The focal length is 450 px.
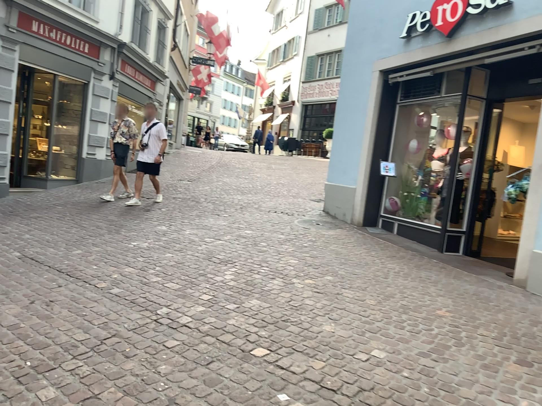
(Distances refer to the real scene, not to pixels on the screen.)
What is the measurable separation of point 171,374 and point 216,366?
9.9 inches

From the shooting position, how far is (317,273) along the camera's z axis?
4480mm

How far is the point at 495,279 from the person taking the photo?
15.5ft

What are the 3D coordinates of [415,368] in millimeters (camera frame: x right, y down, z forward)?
(859, 955, 2619)

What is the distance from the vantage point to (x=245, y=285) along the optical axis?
156 inches

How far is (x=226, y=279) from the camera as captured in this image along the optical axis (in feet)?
13.5

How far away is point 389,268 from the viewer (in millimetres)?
4809

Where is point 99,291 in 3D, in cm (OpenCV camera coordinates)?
(-136, 72, 368)

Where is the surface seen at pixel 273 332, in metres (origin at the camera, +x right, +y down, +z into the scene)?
(0.04, 0.86, 3.03)

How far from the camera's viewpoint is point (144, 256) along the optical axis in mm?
4824

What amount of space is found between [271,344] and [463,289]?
7.48 feet

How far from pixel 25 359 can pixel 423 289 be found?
3.21 m

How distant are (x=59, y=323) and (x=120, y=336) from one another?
49 cm

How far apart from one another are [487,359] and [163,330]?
206 cm

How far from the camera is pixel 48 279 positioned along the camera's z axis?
3.95 metres

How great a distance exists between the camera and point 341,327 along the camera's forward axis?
3158mm

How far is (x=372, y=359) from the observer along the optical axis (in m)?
2.70
